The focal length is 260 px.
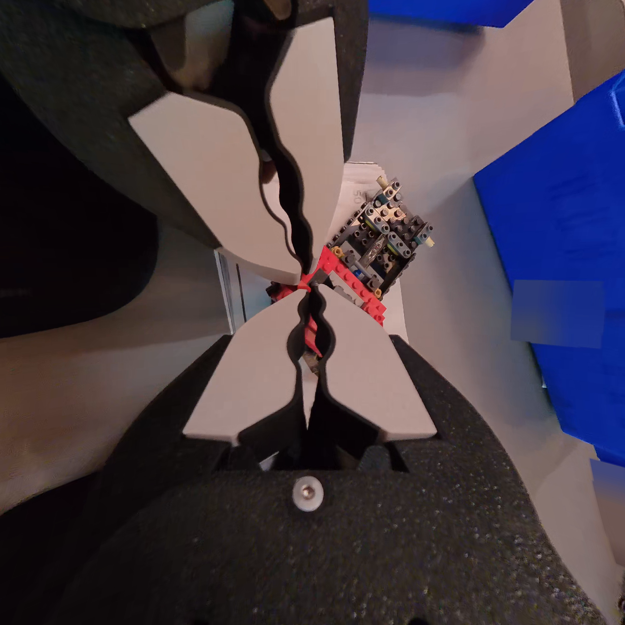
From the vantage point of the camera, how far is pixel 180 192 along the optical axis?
2.93 inches

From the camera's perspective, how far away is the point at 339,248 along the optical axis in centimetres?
17.4

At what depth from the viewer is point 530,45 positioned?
258 mm

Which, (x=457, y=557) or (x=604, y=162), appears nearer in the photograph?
(x=457, y=557)

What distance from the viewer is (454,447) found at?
2.39 inches

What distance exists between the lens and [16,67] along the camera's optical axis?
47 mm

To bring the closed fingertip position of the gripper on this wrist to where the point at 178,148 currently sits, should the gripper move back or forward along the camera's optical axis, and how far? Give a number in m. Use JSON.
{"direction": "back", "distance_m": 0.075}

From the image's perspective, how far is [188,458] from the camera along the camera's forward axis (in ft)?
0.19

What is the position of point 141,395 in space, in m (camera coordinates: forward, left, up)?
(0.146, 0.095, -0.046)

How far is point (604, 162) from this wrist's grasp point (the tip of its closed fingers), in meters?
0.19

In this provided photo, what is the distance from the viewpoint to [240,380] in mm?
78

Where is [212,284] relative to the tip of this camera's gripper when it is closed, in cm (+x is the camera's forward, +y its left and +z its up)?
(1.6, 6.0, 0.7)

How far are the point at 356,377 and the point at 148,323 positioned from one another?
0.417ft

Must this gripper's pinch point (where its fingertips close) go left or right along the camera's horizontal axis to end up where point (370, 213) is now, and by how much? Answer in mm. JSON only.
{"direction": "right", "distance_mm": 41}

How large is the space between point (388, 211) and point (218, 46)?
0.14 meters

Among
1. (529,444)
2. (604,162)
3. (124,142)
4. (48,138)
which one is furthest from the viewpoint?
(529,444)

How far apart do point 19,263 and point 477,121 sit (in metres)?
0.34

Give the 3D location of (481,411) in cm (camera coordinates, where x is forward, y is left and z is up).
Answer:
(23.5, -15.2, -8.9)

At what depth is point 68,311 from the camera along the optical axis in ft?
0.41

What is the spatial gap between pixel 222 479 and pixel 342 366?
0.144ft

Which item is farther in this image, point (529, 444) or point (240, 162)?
point (529, 444)

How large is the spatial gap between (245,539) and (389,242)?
0.603 ft

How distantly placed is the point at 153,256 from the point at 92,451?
0.11m

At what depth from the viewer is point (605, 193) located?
0.521 ft

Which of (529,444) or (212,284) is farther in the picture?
(529,444)

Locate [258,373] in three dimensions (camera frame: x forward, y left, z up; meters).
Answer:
(0.080, 0.016, -0.019)

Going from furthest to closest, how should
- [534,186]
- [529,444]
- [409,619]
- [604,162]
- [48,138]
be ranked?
[529,444] > [534,186] > [604,162] > [48,138] > [409,619]
